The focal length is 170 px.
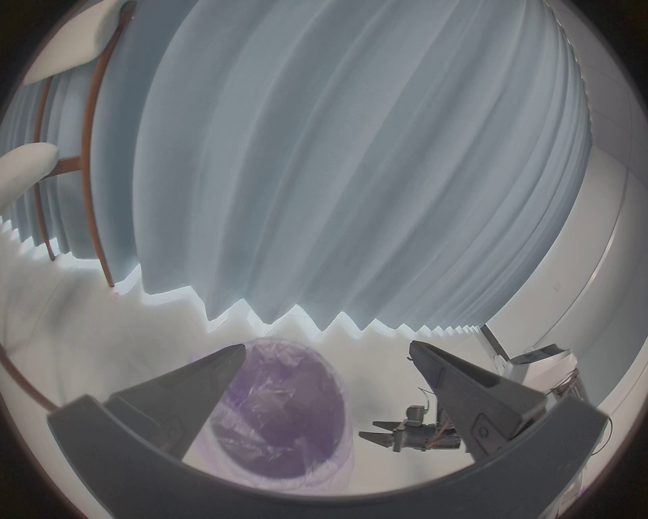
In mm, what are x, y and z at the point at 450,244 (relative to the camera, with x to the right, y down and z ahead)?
(449, -57, 535)

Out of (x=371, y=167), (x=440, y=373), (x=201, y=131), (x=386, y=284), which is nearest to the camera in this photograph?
(x=440, y=373)

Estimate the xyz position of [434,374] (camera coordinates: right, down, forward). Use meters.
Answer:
(0.052, 0.055, 0.065)

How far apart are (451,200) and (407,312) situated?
533 millimetres

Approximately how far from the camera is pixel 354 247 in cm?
49.1

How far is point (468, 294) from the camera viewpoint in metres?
0.825

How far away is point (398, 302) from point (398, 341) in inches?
9.03

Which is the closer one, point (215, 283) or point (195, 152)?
point (195, 152)

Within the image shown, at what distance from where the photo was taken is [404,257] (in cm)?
57.2

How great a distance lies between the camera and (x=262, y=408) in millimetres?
252

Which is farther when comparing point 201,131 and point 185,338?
point 185,338

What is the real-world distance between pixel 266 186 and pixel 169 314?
469 millimetres

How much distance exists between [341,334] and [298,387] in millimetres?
422

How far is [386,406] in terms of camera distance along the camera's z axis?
483 mm

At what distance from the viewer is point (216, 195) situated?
29.6cm

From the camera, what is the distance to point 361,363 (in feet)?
1.994

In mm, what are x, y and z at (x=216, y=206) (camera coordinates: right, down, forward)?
(-209, -105, 299)

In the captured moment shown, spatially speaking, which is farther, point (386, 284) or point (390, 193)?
point (386, 284)

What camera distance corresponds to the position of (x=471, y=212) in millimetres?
433

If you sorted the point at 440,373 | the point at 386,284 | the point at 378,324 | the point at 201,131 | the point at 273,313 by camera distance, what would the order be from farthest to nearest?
the point at 378,324 → the point at 386,284 → the point at 273,313 → the point at 201,131 → the point at 440,373

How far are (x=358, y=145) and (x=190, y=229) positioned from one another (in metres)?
0.440

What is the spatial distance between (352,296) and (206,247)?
41.8cm

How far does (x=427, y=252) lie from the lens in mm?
527
